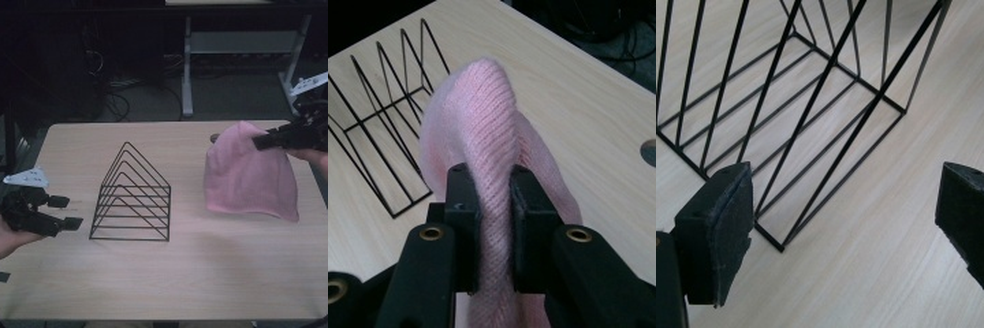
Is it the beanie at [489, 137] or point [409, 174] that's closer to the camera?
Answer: beanie at [489, 137]
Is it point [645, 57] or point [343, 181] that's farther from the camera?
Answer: point [645, 57]
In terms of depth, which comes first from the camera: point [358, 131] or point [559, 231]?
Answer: point [559, 231]
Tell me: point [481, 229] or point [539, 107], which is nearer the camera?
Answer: point [481, 229]
